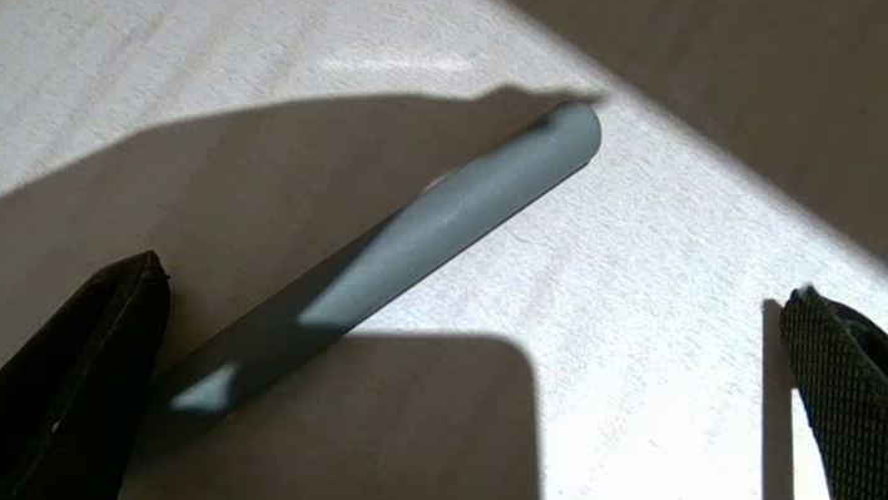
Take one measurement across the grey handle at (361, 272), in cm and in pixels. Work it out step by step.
Real span: about 1.1 cm
Edge pixels: (344, 247), (385, 306)
Apparent span = sqrt((385 - 344)^2 + (306 - 247)^2) = 72 px
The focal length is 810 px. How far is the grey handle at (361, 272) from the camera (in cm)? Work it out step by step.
Depth = focal length * real span / apparent span = 810 * 1.1 / 72 = 12.4 cm
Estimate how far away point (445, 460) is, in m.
0.131
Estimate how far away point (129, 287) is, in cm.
10.6
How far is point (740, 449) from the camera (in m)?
0.132
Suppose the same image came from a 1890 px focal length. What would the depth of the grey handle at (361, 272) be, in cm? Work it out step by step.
Depth = focal length * real span / apparent span = 1890 * 1.1 / 72 = 28.9 cm
